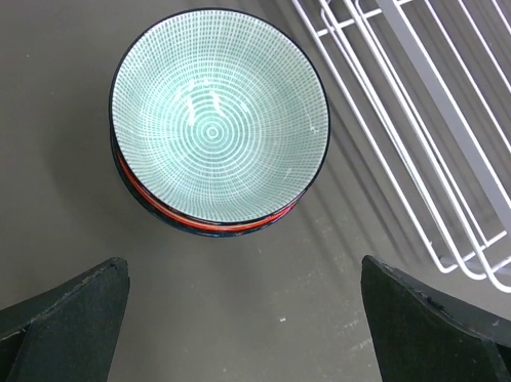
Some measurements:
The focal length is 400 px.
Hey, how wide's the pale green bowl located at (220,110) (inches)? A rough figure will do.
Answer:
4 inches
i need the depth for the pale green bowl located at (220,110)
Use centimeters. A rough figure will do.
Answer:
23 centimeters
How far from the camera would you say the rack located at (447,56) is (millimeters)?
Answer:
318 millimeters
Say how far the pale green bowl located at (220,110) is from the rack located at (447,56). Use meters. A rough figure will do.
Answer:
0.21 meters
